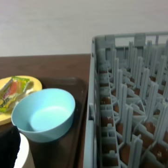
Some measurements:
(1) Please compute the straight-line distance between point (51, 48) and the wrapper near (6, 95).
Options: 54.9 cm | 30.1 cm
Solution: 30.1 cm
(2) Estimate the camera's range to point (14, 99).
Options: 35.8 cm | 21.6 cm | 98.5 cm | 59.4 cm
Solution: 35.8 cm
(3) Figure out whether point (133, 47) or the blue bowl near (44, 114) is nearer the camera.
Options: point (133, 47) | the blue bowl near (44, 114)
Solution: the blue bowl near (44, 114)
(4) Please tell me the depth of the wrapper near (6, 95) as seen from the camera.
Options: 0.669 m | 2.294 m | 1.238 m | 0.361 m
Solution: 0.361 m
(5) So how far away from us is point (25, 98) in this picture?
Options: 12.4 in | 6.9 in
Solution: 12.4 in
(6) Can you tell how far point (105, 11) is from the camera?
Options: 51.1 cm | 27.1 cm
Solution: 51.1 cm
